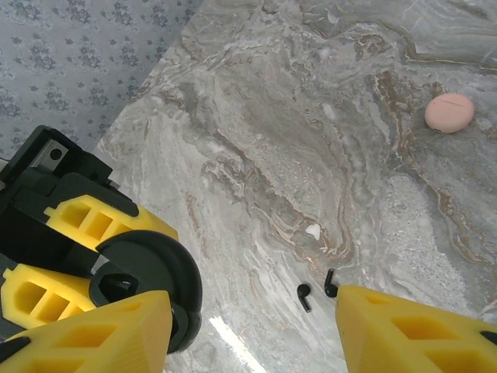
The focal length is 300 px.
Prompt: In a selfie-style mirrored version of this photo, is the pink disc on the right side?
Response: no

Prompt: If the gripper must move toward the pink disc, should it shift left or right in the camera image?
Response: right

